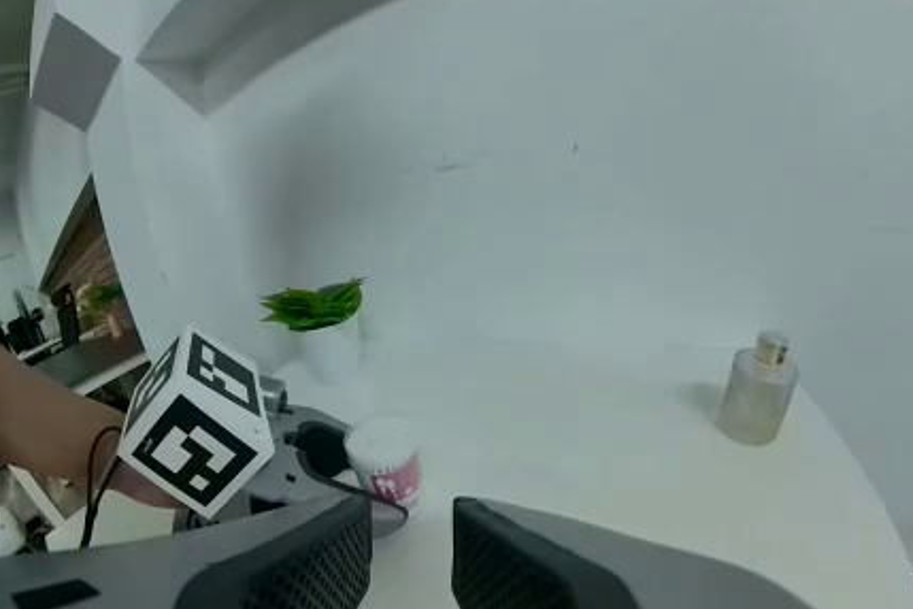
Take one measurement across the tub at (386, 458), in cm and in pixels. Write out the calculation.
Actual span ≈ 5.0 cm
Opposite edges: (350, 463), (418, 463)
Apparent span = 418 - 350 = 68 px
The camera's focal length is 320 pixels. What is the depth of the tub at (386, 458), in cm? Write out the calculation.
Distance = focal length * actual span / apparent span = 320 * 5.0 / 68 = 23.5 cm
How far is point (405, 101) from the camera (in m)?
0.422
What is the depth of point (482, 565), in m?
0.081
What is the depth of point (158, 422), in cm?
13.6
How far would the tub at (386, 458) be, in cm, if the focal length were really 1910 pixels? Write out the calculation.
Distance = focal length * actual span / apparent span = 1910 * 5.0 / 68 = 140.4 cm
